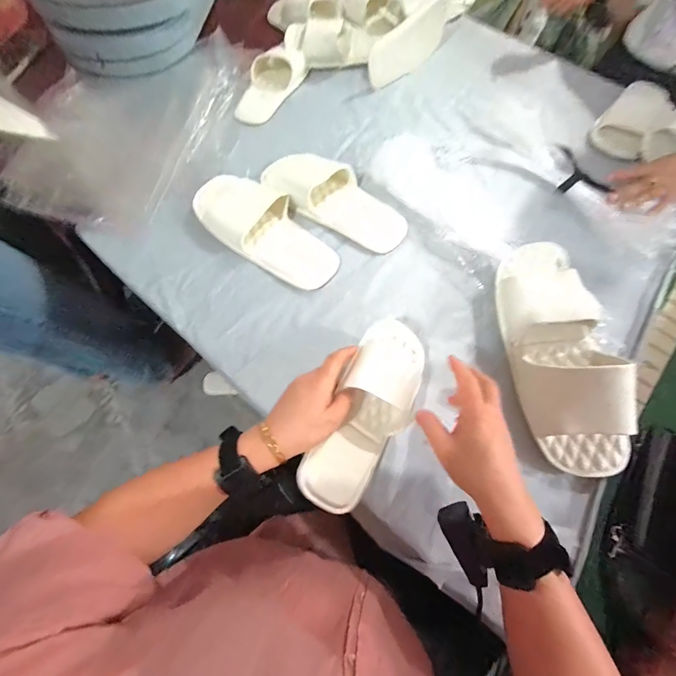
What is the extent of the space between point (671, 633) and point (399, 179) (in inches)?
25.52

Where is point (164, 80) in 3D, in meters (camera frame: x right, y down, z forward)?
(-0.365, -0.542, 0.703)

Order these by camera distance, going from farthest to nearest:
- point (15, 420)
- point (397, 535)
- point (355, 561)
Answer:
1. point (15, 420)
2. point (355, 561)
3. point (397, 535)

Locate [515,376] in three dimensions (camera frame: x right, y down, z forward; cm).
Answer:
(23.7, 5.1, 44.6)

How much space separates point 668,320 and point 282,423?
580 millimetres

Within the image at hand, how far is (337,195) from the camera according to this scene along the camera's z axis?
0.579 meters

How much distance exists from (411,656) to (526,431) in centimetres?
27.8

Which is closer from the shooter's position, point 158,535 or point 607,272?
point 158,535

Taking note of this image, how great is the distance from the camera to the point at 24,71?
2.338 feet

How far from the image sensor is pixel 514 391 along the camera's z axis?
0.447 m

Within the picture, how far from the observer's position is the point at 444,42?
0.753 metres

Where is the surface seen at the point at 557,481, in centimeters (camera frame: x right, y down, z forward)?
(26.5, 17.4, 40.4)

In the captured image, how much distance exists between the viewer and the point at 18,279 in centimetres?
60.4

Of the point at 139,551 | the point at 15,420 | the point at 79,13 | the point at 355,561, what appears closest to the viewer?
the point at 139,551

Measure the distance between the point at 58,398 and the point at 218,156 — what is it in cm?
104.4

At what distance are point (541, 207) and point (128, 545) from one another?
0.754m

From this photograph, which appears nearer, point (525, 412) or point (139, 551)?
point (139, 551)

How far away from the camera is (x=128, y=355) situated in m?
0.884

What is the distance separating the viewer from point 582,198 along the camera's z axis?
1.919 feet

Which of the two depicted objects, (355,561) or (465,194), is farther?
(465,194)

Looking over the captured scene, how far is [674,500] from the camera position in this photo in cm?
43.1

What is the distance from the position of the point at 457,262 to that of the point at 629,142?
1.322ft

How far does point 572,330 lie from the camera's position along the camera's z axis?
437 millimetres
